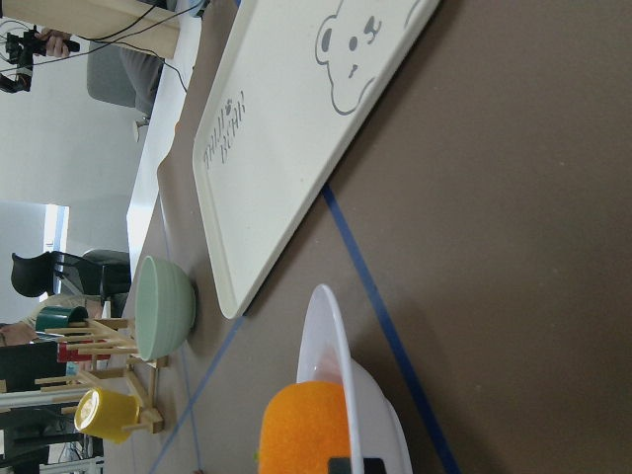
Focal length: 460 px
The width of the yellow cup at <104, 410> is 91 millimetres.
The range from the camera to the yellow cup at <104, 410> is 684 millimetres.
